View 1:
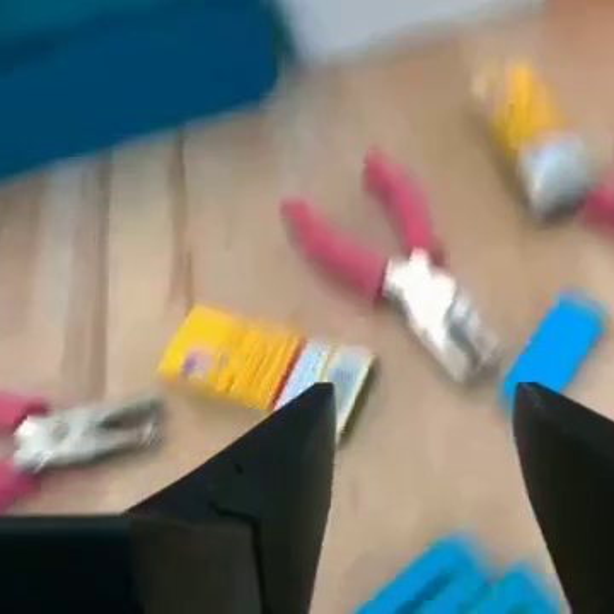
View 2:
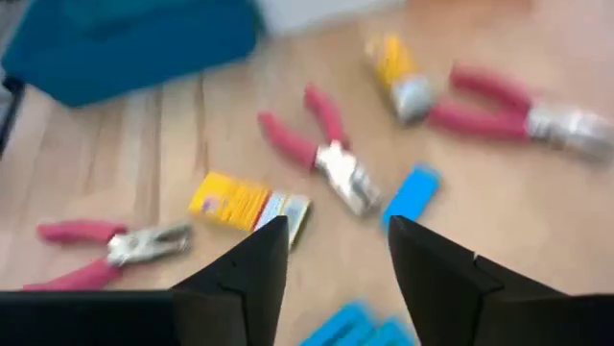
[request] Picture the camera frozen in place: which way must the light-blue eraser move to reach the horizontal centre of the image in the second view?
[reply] Left.
